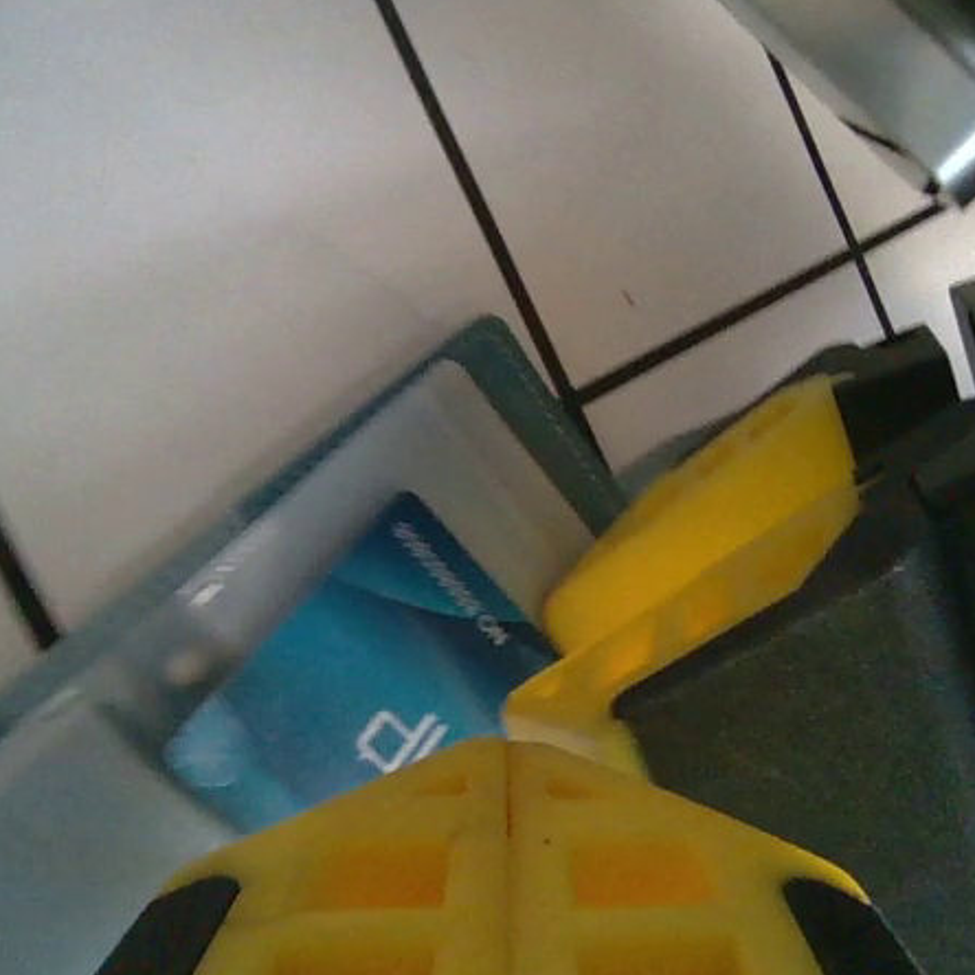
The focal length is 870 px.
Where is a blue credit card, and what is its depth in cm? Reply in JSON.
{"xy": [394, 664], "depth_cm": 13.5}
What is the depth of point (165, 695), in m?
0.122
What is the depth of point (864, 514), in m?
0.089
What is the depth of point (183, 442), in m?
0.135
